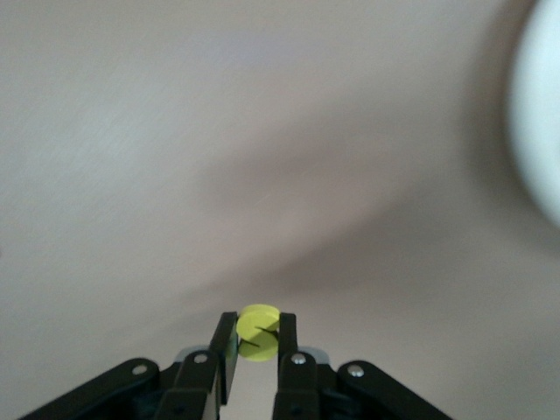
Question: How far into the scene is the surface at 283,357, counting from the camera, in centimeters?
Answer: 12.0 centimeters

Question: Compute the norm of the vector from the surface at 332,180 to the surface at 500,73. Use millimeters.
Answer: 118 millimeters

